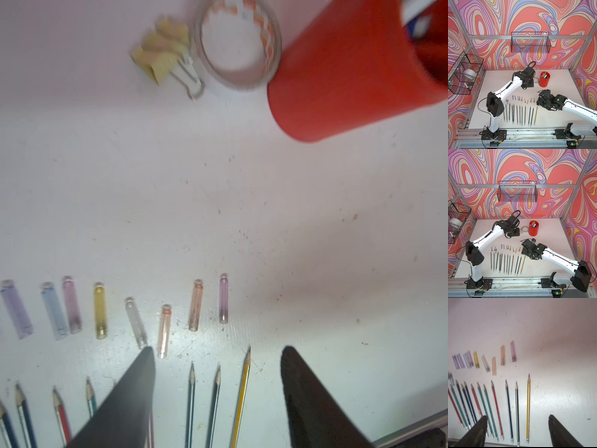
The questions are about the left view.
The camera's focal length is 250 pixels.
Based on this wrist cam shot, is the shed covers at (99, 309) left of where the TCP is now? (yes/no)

yes

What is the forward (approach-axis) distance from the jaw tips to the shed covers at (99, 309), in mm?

Around 125mm forward.

